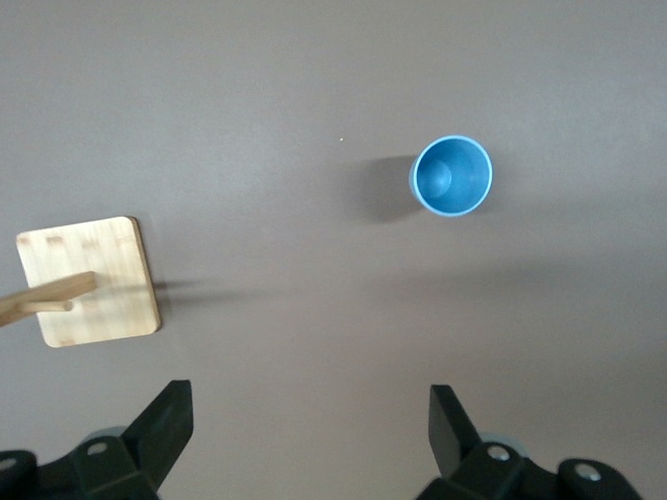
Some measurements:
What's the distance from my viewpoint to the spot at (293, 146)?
approximately 50.6 centimeters
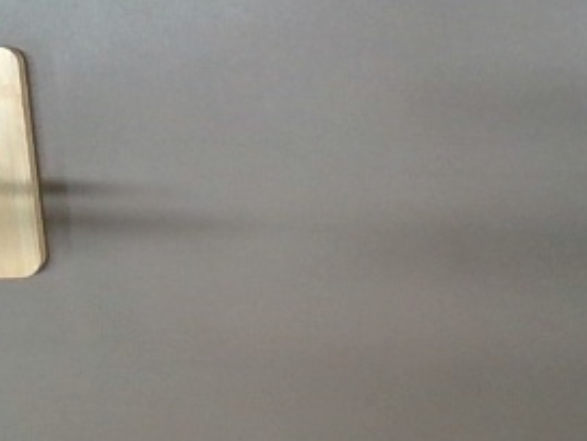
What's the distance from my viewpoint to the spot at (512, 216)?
approximately 57.8 centimeters
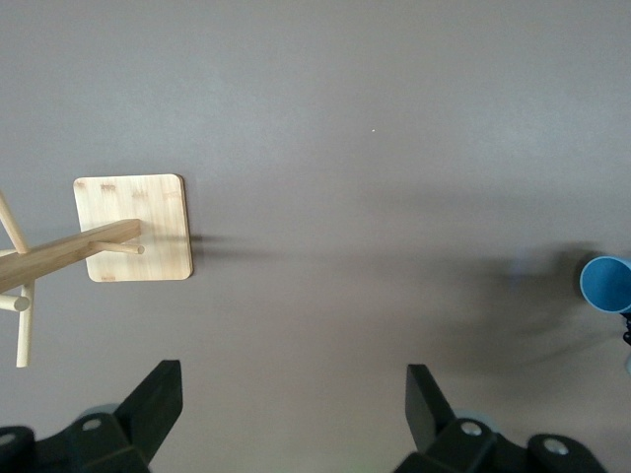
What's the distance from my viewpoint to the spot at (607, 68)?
approximately 52.2 centimeters
